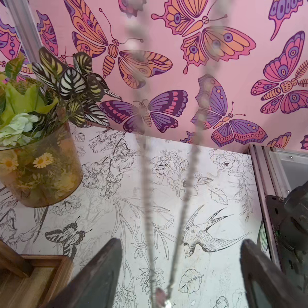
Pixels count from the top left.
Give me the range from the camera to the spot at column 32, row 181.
39 centimeters.

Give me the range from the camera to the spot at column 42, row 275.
34 centimeters.

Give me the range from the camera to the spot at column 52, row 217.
42 centimeters.

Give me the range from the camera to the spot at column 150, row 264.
34 centimeters.

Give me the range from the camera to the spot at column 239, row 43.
41 centimeters.

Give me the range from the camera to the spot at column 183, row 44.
46 centimeters.

